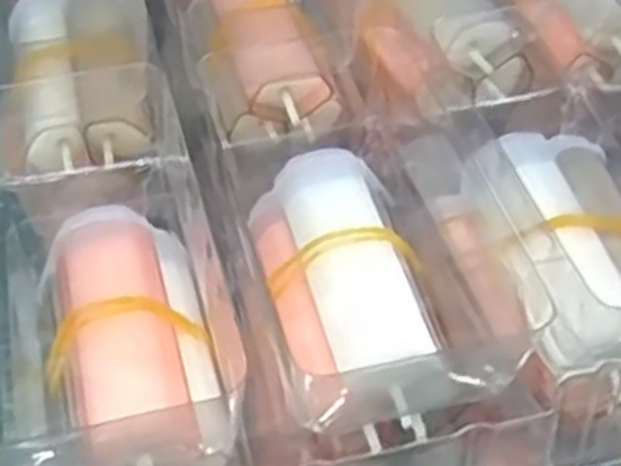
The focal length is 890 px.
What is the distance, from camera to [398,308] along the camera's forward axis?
0.193 m

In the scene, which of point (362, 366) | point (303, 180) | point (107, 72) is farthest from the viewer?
point (107, 72)

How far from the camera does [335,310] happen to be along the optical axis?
194mm

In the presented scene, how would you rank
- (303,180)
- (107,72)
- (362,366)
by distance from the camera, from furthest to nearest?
(107,72), (303,180), (362,366)

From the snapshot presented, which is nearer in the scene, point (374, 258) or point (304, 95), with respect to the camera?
point (374, 258)

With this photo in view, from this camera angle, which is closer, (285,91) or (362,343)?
(362,343)

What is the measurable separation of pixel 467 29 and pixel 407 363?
0.347ft

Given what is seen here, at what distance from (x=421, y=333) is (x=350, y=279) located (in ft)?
0.063

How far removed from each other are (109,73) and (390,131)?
0.081m

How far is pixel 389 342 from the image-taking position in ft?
0.626

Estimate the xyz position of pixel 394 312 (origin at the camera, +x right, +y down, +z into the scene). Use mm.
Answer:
(18, 17, 193)

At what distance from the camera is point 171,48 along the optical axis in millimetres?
278

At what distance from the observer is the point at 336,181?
0.213m

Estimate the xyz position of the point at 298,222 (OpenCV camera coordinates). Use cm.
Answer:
(-0.3, -0.3, 21.2)

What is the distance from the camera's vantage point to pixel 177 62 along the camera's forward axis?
0.277 metres

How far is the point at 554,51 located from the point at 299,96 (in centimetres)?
7.7

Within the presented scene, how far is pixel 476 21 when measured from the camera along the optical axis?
25.0 cm

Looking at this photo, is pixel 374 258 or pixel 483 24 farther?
pixel 483 24

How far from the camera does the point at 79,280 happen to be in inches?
7.64

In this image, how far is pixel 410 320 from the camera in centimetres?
19.3

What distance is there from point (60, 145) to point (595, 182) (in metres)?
0.138

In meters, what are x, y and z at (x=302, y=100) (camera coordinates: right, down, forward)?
(-0.002, -0.037, 0.251)
